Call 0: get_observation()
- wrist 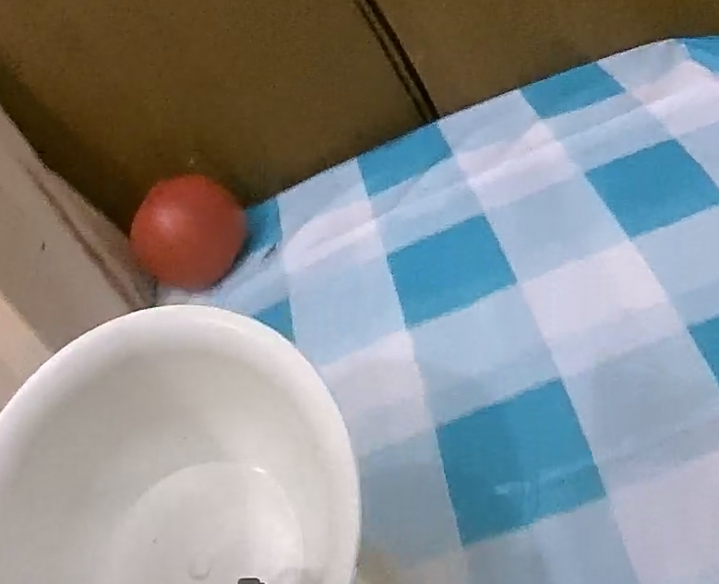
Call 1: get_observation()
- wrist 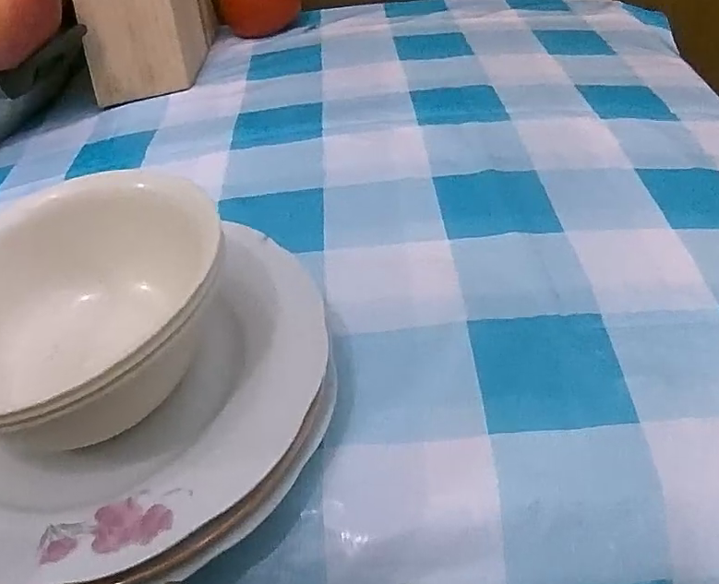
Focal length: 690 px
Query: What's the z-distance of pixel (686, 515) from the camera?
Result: That's 197 millimeters.
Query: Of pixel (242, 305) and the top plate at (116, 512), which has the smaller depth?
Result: Looks like the top plate at (116, 512).
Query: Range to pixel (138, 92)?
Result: Close to 490 millimeters.
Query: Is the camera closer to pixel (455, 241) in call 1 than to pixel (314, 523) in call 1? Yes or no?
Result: no
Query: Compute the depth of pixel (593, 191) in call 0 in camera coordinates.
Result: Looks like 324 millimeters.
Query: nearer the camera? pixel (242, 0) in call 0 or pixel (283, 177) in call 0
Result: It looks like pixel (242, 0) in call 0 is nearer.
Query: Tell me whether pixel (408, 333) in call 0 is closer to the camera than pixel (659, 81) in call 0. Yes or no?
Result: yes
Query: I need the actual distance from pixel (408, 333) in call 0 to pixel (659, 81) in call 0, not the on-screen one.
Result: ~215 millimeters
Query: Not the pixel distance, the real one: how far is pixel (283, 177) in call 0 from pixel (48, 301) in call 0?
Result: I get 180 millimeters.
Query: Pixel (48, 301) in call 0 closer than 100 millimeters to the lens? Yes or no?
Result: no
